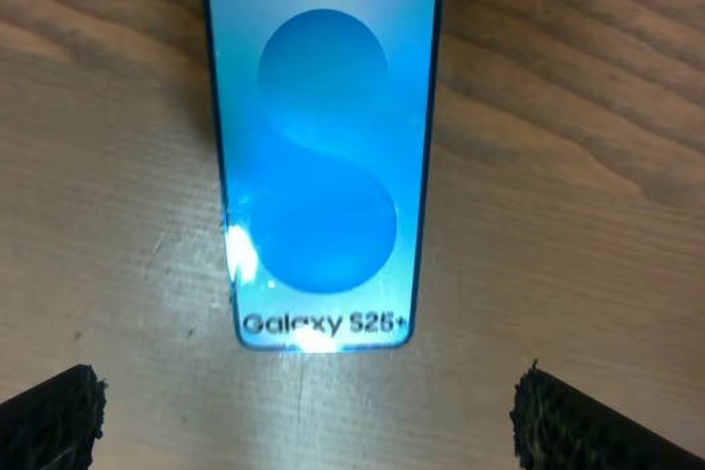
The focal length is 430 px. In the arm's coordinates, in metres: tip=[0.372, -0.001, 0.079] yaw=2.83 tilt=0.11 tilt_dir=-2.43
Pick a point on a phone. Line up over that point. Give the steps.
Phone: pixel (325, 60)
Where the gripper would land: (298, 254)
Gap right in the picture ~ 0.009 m
Gap up in the picture ~ 0.069 m
Picture right, in the arm's axes = (cos(yaw), sin(yaw)) = (cos(2.83), sin(2.83)) = (-0.952, 0.307)
Picture up, in the arm's axes = (-sin(yaw), cos(yaw)) = (-0.307, -0.952)
Move = gap right * picture right + gap up * picture up = 0.009 * (-0.952, 0.307) + 0.069 * (-0.307, -0.952) = (-0.030, -0.063) m
Target = tip + move = (0.372, -0.001) + (-0.030, -0.063) = (0.342, -0.064) m
Distance to move = sqrt((-0.030)**2 + (-0.063)**2) = 0.070 m
Already lined up (within 0.02 m)? 0.070 >= 0.02, so no
